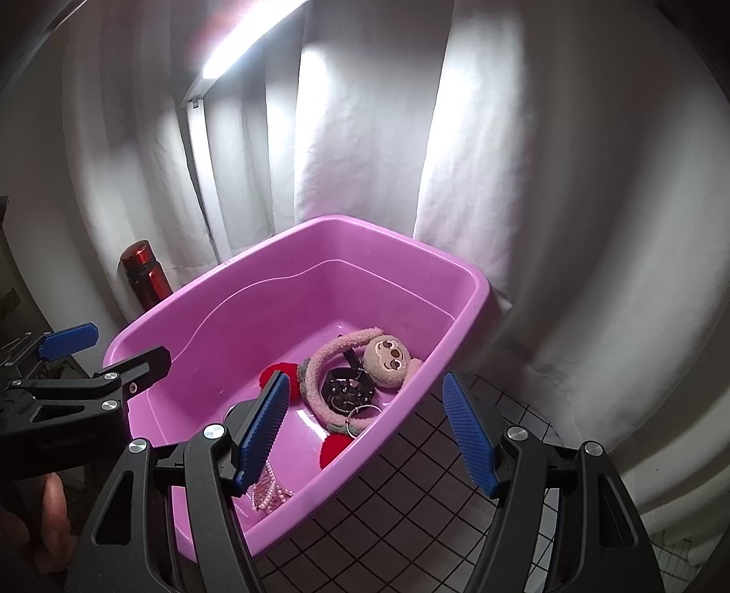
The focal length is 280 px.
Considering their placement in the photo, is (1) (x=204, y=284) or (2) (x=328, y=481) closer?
(2) (x=328, y=481)

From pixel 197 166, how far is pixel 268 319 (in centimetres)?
29.7

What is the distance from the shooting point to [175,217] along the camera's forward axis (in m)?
0.416

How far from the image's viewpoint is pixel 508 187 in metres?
0.201

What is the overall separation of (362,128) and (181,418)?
1.410ft

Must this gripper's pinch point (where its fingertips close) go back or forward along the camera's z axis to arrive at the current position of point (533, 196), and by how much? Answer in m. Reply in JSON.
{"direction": "forward", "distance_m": 0.069}

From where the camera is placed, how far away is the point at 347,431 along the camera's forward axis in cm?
30.9

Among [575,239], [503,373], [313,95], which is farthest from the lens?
[503,373]

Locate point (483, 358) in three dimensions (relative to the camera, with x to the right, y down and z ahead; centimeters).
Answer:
(16.7, 7.0, 37.6)

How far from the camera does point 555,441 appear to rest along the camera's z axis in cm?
30.9

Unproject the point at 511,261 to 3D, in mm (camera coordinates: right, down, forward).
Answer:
(140, -47, 245)

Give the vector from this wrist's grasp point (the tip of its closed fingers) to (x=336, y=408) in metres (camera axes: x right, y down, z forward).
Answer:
(-0.040, 0.090, 0.216)

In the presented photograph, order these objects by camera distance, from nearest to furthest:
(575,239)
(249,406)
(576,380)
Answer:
(249,406)
(575,239)
(576,380)

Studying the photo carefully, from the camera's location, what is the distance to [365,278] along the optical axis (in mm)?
394

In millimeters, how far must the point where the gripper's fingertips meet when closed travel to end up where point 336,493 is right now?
72

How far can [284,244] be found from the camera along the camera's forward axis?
0.342 meters

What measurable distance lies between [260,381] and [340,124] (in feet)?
1.160

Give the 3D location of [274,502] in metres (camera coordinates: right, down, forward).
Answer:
(-0.100, 0.208, 0.240)

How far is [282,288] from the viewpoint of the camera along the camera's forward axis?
1.209 feet

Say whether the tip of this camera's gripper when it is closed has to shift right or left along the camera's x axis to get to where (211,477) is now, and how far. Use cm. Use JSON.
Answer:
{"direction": "left", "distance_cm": 4.1}

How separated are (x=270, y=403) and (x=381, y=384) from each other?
0.961 feet

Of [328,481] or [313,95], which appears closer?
[328,481]

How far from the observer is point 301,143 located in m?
0.300

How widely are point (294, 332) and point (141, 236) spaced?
15.31 inches

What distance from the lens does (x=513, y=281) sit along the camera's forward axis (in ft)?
0.854

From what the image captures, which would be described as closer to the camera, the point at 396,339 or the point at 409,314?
the point at 409,314

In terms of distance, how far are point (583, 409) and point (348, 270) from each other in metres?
0.375
